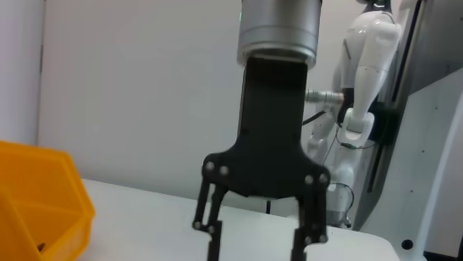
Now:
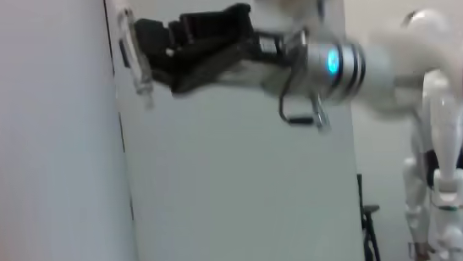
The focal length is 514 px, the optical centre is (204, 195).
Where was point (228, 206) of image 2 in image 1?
[149, 82]
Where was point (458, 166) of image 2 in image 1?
[369, 110]
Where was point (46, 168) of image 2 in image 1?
out of view
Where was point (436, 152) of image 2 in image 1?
[355, 91]
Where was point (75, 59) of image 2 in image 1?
out of view
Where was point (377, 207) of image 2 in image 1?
hidden
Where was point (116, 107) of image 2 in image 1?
out of view
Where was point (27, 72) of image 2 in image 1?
out of view
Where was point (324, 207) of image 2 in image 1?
hidden
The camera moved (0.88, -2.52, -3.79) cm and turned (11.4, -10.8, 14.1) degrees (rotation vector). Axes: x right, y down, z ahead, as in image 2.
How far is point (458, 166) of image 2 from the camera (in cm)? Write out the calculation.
Match in image 1: (369, 110)
Lens distortion: small
Without the rotation = (369, 110) rotated by (-11.4, 10.8, -14.1) degrees = (463, 158)
Disparity in y = 158 - 166 = -8 px, too small to triangulate
Depth by eye ≈ 185.1 cm
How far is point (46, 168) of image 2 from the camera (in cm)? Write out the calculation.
Match in image 1: out of view, so can't triangulate
Depth by eye ≈ 69.6 cm
